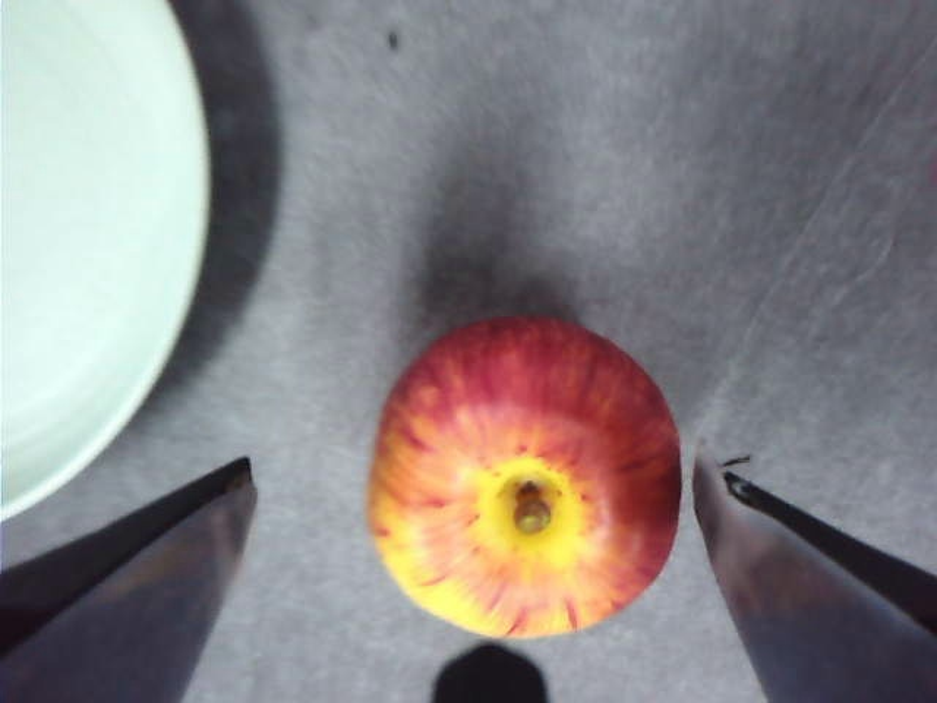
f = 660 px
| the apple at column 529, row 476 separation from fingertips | 12mm. |
